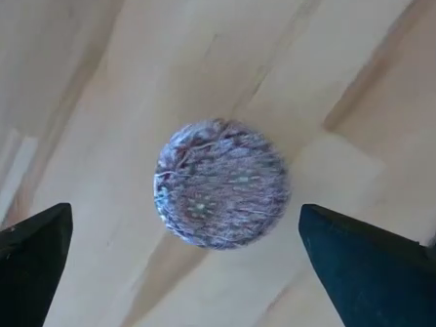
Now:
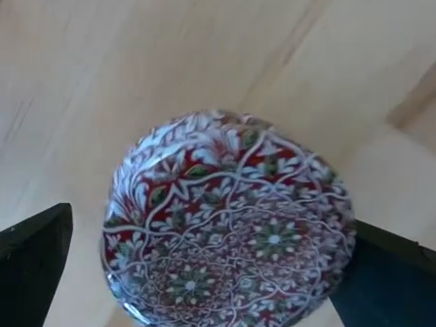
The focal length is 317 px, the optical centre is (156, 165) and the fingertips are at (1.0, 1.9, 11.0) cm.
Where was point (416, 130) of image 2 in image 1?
[344, 131]
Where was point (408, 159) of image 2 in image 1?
[340, 151]
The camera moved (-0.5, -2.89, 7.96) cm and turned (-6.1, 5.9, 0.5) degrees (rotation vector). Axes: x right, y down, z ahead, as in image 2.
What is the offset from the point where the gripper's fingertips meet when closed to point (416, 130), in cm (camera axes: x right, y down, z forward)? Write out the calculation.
Same point in image 1: (344, 131)
Lens distortion: small
With the camera's turn undone = (344, 131) rotated by (6.1, -5.9, -0.5) degrees = (305, 98)
Shift in x = 305 − 416 = -111 px
Pixels from centre = 305 − 156 = 149 px
Depth = (focal length × move right − pixels from centre × move ahead) ÷ shift = (317 × (-0.5) − 149 × 7.96) ÷ (-111) = (-158.5 − 1186.04) ÷ (-111) = -1344.54 ÷ (-111) = 12.1 cm
Right of the camera ≈ 10.1 cm
Down from the camera ≈ -1.4 cm
Offset = (right, down, depth) − fingertips = (10.1, -1.4, 12.1) − (1.0, 1.9, 11.0) = (9.1, -3.3, 1.1) cm
Would closing now pinch that exact spot? no
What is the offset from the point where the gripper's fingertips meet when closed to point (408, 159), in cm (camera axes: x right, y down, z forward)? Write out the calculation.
Same point in image 1: (340, 151)
Lens distortion: small
With the camera's turn undone = (340, 151) rotated by (6.1, -5.9, -0.5) degrees = (300, 117)
Shift in x = 300 − 408 = -108 px
Pixels from centre = 300 − 156 = 144 px
Depth = (focal length × move right − pixels from centre × move ahead) ÷ shift = (317 × (-0.5) − 144 × 7.96) ÷ (-108) = (-158.5 − 1146.24) ÷ (-108) = -1304.74 ÷ (-108) = 12.1 cm
Right of the camera = (x − centre x) × depth ÷ focal length = (408 − 156) × 12.1 ÷ 317 = 9.6 cm
Down from the camera = (y − centre y) × depth ÷ focal length = (159 − 165) × 12.1 ÷ 317 = -0.2 cm
Offset = (right, down, depth) − fingertips = (9.6, -0.2, 12.1) − (1.0, 1.9, 11.0) = (8.6, -2.1, 1.1) cm
Would closing now pinch that exact spot? no
